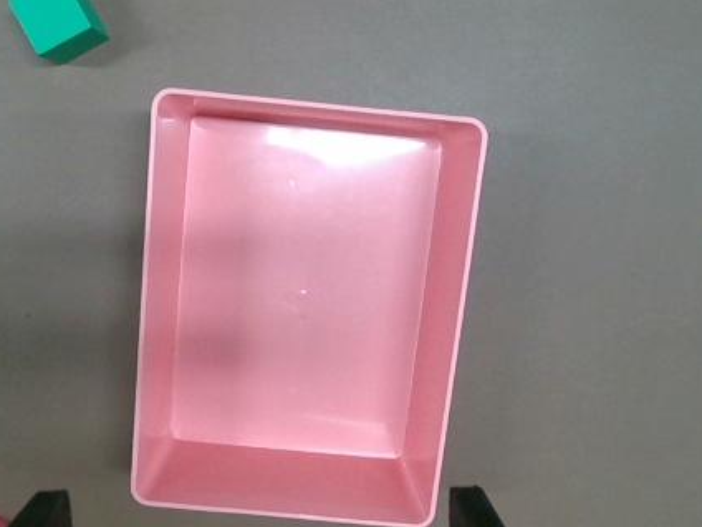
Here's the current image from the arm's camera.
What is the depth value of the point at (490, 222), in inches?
roughly 23.0 inches

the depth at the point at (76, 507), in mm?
roughly 598 millimetres

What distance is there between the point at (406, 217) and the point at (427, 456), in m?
roughly 0.205 metres

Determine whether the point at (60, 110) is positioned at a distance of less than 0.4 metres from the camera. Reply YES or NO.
NO

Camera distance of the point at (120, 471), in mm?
roughly 595 millimetres

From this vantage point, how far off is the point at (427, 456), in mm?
roughly 535 millimetres

